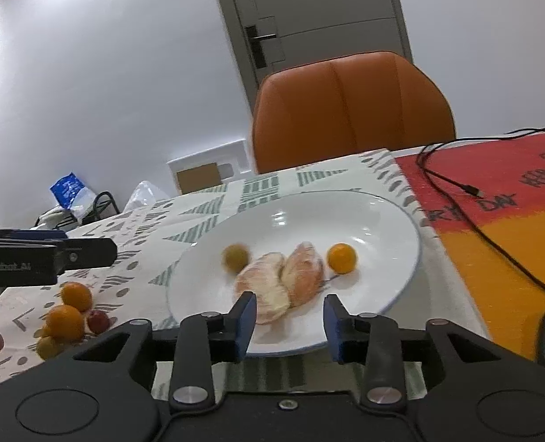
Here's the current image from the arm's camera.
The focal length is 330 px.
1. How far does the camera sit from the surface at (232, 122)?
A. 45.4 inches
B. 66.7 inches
B. 66.7 inches
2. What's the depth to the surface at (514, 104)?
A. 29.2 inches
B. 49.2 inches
A. 29.2 inches
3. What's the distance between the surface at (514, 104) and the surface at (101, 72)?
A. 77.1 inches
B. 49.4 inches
A. 77.1 inches
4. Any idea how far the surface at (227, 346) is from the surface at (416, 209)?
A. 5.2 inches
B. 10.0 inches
B. 10.0 inches
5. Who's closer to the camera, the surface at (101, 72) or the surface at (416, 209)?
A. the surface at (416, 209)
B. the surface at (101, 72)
A. the surface at (416, 209)
